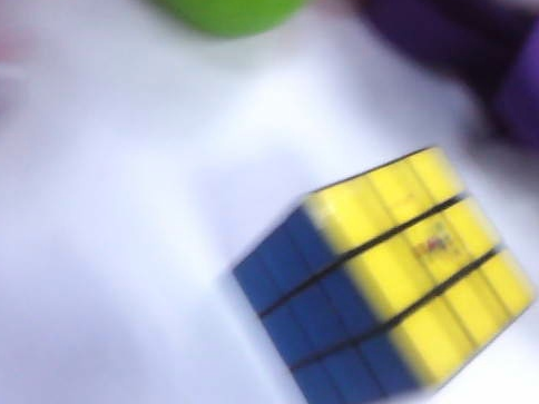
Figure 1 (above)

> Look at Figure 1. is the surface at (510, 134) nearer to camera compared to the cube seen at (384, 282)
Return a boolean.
false
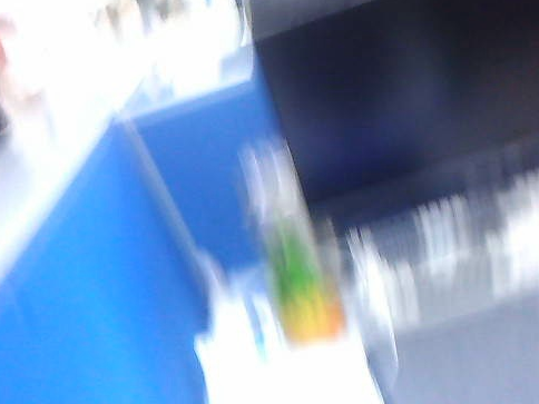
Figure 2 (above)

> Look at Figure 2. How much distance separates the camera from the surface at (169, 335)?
659mm
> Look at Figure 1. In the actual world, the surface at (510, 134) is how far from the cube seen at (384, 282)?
212mm
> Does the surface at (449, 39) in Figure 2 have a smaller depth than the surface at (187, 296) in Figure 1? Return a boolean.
false
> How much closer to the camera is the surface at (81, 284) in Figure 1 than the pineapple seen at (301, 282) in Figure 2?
563mm
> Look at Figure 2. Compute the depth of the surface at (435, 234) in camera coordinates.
831mm
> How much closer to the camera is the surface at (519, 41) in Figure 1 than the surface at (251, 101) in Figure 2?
492mm
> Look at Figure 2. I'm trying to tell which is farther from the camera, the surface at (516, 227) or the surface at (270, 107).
the surface at (516, 227)
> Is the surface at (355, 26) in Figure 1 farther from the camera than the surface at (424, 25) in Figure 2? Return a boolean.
false
